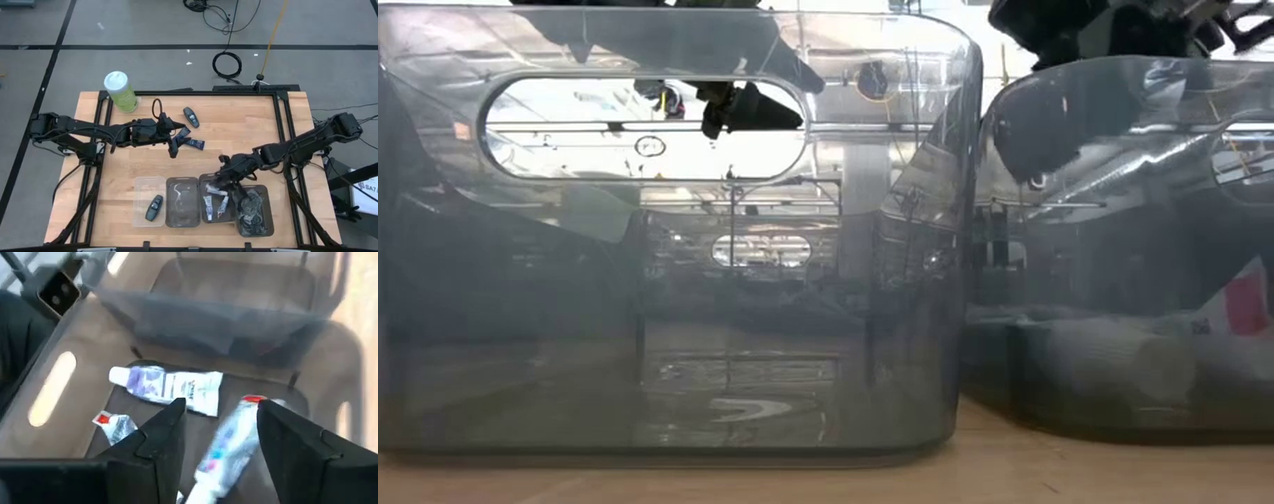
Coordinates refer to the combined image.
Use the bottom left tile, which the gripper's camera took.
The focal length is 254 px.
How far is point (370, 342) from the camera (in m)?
0.222
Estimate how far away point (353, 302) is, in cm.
24.4
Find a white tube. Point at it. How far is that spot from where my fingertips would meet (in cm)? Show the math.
Where the fingertips would meet: at (220, 408), depth ~ 10.9 cm
White tube: at (228, 441), depth ~ 18.0 cm
Ahead = object depth - fingertip depth = 18.0 - 10.9 = 7.1 cm
Right of the fingertips ~ 1.2 cm
Down from the fingertips ~ 3.6 cm
Straight-line distance = sqrt(ahead**2 + right**2 + down**2) = sqrt(7.1**2 + 1.2**2 + 3.6**2) = 8.1 cm
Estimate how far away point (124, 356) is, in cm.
24.8
